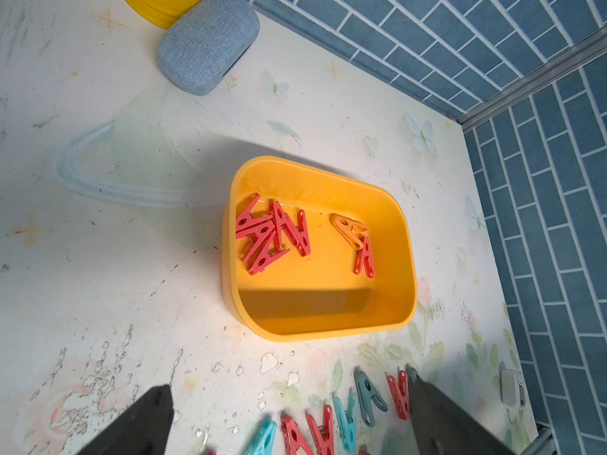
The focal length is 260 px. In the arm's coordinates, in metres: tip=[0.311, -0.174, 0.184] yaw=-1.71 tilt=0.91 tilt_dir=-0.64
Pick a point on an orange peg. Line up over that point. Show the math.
Orange peg: at (347, 231)
Where the gripper would land: (190, 349)
Error right in the picture ≈ 0.192 m
Error up in the picture ≈ 0.139 m
Picture right, in the arm's axes = (cos(yaw), sin(yaw)) = (cos(-1.71), sin(-1.71)) = (-0.139, -0.990)
Picture up, in the arm's axes = (-sin(yaw), cos(yaw)) = (0.990, -0.139)
Move = error right × picture right + error up × picture up = 0.192 × (-0.139, -0.990) + 0.139 × (0.990, -0.139) = (0.111, -0.209) m
Goal = tip + move = (0.311, -0.174) + (0.111, -0.209) = (0.422, -0.383) m
Distance to move = √(0.111² + (-0.209)²) = 0.237 m
Lined up already (within 0.02 m)? 0.237 ≥ 0.02, so no
